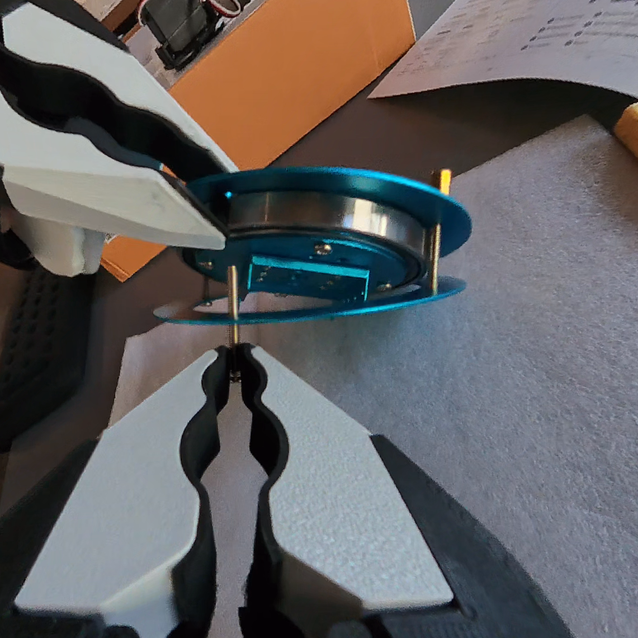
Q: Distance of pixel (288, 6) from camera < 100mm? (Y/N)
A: N
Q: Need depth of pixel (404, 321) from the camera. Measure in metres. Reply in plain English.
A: The distance between the lens and pixel (404, 321) is 0.211m.
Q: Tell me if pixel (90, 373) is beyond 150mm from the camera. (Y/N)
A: Y
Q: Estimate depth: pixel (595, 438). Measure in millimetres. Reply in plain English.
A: From where the picture was taken, pixel (595, 438) is about 149mm away.
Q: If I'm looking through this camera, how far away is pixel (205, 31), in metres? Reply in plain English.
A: Pixel (205, 31) lies at roughly 0.388m from the camera.
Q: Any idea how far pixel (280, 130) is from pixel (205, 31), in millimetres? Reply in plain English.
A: The direct distance between pixel (280, 130) and pixel (205, 31) works out to 111mm.
